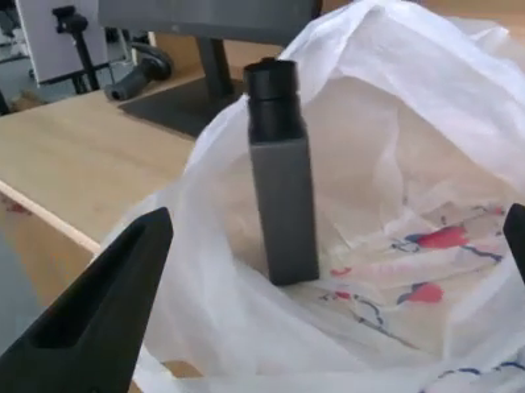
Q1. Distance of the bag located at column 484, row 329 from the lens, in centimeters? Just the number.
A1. 21.1

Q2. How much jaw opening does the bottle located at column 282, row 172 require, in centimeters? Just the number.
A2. 3.4

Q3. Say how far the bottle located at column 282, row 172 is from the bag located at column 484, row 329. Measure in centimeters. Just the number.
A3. 13.9

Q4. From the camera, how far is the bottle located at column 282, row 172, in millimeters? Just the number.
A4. 256

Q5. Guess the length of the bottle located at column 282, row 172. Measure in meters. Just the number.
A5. 0.143

